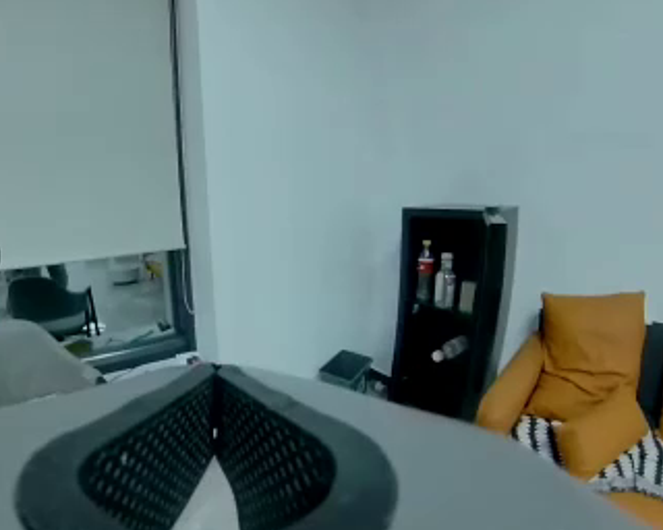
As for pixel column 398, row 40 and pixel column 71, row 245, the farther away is pixel column 398, row 40.
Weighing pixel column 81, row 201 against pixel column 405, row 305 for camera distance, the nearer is pixel column 81, row 201.
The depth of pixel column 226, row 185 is 108 cm.
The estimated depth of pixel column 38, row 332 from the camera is 68 cm.
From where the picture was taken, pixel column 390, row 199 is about 170 cm away.
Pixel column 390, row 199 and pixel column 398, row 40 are 85 cm apart.
